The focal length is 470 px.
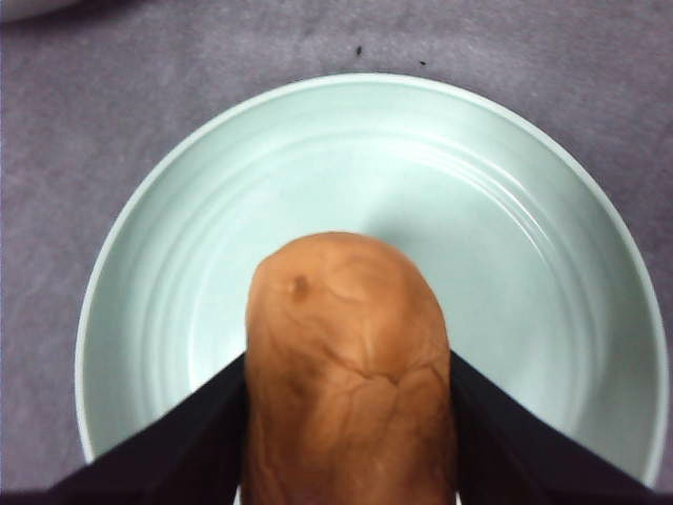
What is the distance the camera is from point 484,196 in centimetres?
18.4

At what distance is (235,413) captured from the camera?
10.1cm

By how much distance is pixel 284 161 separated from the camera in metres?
0.189

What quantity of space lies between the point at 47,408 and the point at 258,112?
0.476 ft

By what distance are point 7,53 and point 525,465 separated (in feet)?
0.871

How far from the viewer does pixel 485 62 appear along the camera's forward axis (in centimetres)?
20.5

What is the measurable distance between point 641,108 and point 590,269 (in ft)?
0.255

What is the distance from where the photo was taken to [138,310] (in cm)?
17.9

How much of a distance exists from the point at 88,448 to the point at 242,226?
9.3 cm

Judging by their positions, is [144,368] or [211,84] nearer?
[144,368]

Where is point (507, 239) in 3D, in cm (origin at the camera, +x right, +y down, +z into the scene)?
(6.2, -0.4, 18.2)

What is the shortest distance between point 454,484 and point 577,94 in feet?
0.557

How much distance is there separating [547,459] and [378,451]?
0.029 metres

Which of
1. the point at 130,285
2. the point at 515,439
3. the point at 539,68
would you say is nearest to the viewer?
the point at 515,439

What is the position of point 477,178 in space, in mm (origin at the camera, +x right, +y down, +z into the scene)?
(51, -28, 185)

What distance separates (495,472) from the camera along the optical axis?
0.085m

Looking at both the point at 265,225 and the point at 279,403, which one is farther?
the point at 265,225

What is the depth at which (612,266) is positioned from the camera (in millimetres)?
168

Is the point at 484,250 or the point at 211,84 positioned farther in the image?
the point at 211,84

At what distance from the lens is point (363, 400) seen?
3.58 inches

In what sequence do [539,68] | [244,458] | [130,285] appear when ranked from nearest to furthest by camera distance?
[244,458]
[130,285]
[539,68]

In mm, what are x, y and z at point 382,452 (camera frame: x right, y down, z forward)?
(7, 37, 88)

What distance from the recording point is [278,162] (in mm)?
189
